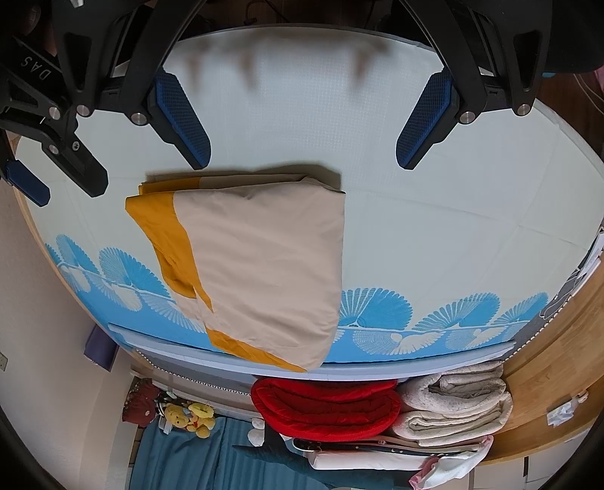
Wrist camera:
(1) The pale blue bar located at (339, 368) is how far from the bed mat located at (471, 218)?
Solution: approx. 61.3 centimetres
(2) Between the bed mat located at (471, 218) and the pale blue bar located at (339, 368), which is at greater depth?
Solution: the pale blue bar
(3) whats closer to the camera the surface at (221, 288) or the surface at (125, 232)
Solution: the surface at (221, 288)
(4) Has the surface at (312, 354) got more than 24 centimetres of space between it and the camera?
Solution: yes
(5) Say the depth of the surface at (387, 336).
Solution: approx. 53.6 centimetres
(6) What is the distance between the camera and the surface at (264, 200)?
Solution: approx. 24.6 centimetres
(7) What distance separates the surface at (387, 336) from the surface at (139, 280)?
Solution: approx. 67.0 centimetres
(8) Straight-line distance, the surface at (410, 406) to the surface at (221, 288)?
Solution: approx. 87.1 centimetres
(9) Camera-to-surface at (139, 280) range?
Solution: approx. 49.9 centimetres
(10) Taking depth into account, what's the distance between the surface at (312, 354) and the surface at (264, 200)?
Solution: approx. 31.2 centimetres
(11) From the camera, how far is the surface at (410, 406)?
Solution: approx. 65.5 centimetres
